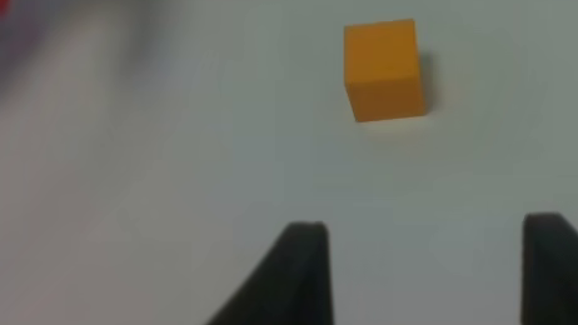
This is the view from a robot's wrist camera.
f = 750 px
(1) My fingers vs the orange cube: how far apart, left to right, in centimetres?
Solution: left: 0.7
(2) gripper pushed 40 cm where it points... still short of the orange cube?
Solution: No
